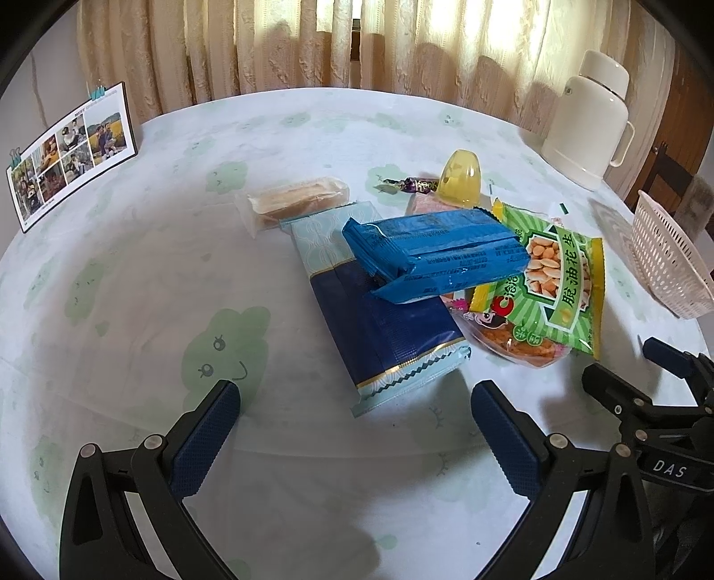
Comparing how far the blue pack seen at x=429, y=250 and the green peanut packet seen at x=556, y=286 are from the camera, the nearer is the blue pack.
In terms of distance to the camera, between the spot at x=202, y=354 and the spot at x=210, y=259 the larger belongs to the spot at x=210, y=259.
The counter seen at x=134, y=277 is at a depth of 5.7 in.
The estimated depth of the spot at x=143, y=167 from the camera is 9.8 in.
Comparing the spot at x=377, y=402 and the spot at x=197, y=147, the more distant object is the spot at x=197, y=147.
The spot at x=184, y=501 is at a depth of 3.1 in.
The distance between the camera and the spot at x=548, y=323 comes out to 4.8 in.
